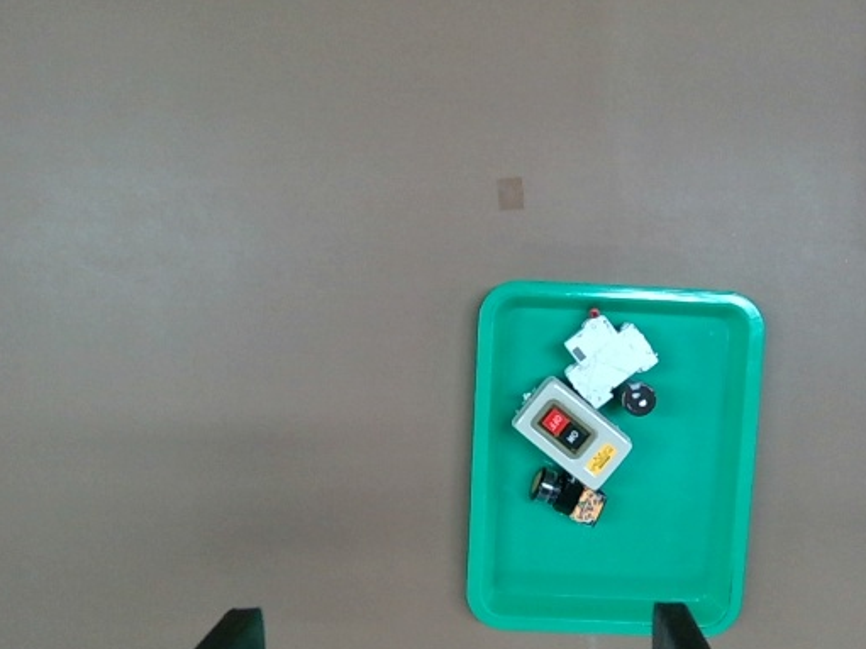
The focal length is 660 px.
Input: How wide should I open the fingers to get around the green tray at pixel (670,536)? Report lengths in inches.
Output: 10.3 inches
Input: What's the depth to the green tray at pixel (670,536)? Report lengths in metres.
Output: 0.644 metres
